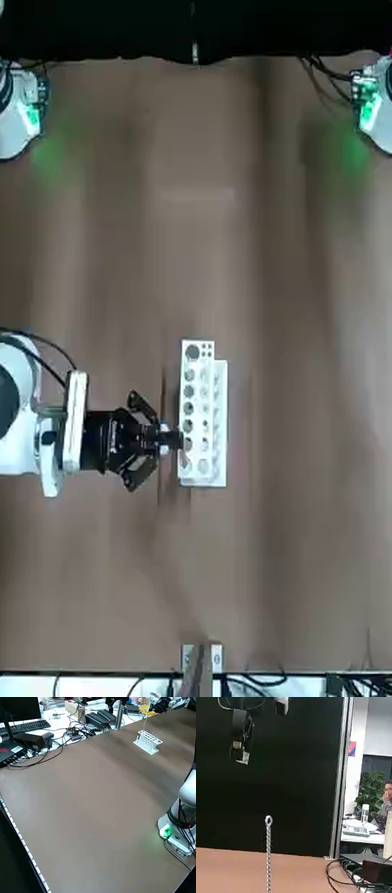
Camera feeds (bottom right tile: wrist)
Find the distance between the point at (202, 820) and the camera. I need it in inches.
53.5 inches
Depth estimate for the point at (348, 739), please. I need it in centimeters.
134.0 centimeters
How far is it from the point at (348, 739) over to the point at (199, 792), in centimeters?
78.5 centimeters
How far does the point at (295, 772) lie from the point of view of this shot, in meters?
1.355 meters
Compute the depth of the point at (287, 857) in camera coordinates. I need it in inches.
52.3 inches
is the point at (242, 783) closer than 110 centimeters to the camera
no
